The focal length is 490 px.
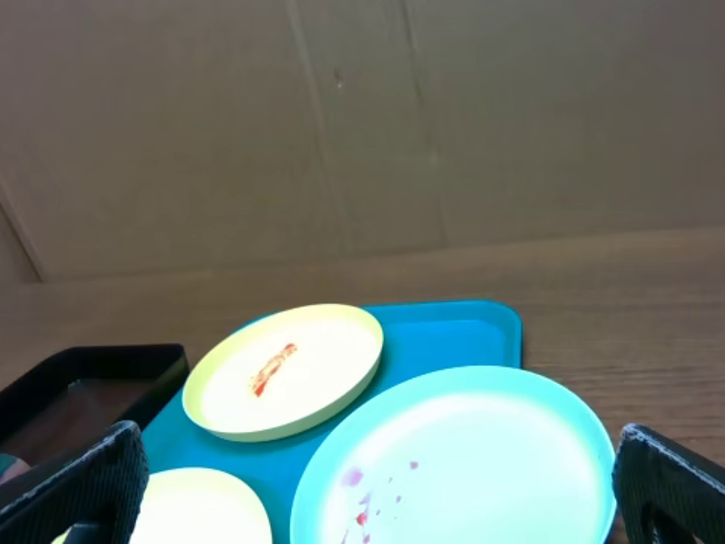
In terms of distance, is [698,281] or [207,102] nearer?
[698,281]

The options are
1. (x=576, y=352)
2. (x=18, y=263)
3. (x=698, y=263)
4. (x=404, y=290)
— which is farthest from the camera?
(x=18, y=263)

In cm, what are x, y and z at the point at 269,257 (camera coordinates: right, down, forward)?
(-14.1, -2.2, 75.2)

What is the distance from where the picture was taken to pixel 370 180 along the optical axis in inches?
25.10

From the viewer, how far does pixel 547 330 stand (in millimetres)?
421

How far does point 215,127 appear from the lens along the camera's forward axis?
684 mm

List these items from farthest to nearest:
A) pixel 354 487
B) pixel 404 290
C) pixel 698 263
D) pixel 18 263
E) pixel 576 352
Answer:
pixel 18 263 → pixel 404 290 → pixel 698 263 → pixel 576 352 → pixel 354 487

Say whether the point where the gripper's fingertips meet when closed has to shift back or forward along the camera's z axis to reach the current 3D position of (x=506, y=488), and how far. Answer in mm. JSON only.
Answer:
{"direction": "forward", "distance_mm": 186}

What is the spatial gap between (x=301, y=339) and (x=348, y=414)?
5.46 inches

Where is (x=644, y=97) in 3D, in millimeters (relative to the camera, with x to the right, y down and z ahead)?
(290, -179, 490)

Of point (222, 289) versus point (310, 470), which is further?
point (222, 289)

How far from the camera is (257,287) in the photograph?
678mm

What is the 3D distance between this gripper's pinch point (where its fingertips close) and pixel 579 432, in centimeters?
24.0

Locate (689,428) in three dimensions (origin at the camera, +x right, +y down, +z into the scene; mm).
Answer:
(202, 97, 294)

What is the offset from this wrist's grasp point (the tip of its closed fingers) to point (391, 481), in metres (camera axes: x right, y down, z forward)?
(0.016, 0.097, 0.213)

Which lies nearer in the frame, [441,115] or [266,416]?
[266,416]

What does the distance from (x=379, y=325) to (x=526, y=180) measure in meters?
0.250

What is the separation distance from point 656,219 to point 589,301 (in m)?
0.176

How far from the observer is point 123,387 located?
50.7 centimetres

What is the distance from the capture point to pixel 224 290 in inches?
27.44

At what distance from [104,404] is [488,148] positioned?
1.618ft

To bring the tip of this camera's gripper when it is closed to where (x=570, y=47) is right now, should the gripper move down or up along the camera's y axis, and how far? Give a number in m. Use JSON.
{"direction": "up", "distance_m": 0.266}

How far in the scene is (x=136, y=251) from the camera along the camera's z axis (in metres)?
0.848

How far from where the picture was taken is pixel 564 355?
38.6 cm

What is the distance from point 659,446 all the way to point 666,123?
0.525m

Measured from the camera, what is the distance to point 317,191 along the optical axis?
672mm

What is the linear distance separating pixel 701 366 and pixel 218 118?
2.034 feet
